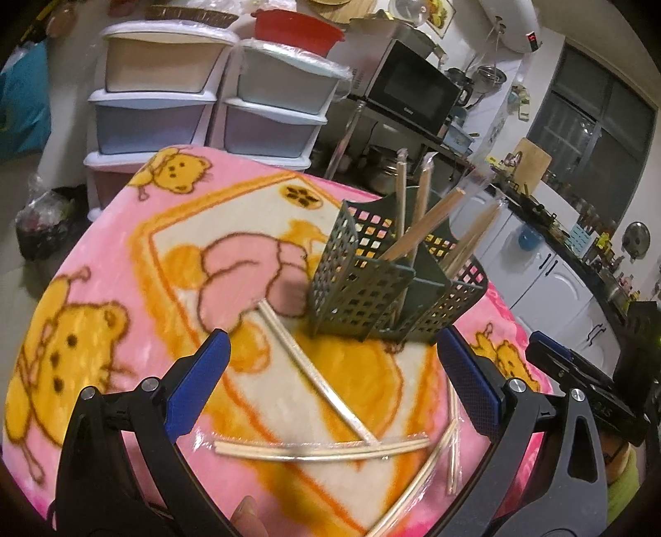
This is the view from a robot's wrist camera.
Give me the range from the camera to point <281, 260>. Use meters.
0.32 m
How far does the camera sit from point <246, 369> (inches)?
8 in
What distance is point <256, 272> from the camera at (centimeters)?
29 cm
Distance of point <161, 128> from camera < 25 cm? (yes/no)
No
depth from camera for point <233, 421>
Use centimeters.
16 cm
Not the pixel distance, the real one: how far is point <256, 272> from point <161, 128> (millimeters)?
504 mm
